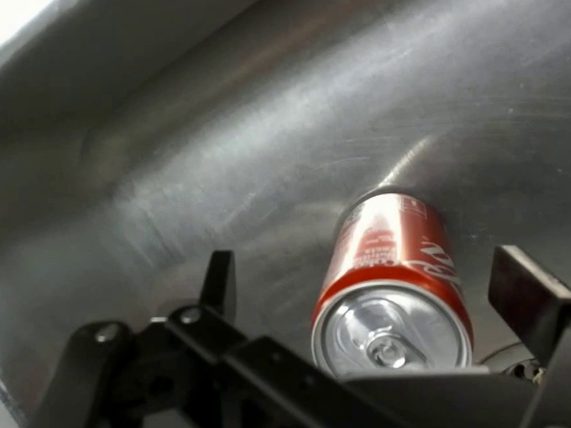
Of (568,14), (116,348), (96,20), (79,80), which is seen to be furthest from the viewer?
(568,14)

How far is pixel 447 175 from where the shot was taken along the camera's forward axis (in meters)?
0.245

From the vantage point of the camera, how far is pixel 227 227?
11.08 inches

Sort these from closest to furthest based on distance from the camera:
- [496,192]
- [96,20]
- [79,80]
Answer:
[96,20] < [79,80] < [496,192]

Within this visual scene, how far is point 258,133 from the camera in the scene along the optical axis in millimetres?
260

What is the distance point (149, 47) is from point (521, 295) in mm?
167

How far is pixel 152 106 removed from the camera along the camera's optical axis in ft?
0.842

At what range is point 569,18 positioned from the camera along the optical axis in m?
0.213

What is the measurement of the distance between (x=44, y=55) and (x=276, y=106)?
12.3 centimetres

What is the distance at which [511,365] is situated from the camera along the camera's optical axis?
267 mm

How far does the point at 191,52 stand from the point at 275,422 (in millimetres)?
204

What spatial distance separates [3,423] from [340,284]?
15.2cm

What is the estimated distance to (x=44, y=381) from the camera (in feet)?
0.677

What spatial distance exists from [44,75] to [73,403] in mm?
130

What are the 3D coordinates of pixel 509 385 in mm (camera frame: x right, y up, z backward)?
(42, -32, -91)

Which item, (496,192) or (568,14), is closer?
(568,14)

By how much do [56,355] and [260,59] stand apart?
0.571 ft

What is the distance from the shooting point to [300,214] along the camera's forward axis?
0.884 feet

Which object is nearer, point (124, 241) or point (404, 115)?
point (404, 115)

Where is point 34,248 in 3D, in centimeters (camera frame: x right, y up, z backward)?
(-12.0, -1.7, -22.4)

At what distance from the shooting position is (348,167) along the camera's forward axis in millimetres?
256

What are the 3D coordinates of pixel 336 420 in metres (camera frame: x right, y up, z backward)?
(0.008, -0.032, -0.074)

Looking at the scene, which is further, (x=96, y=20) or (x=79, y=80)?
(x=79, y=80)
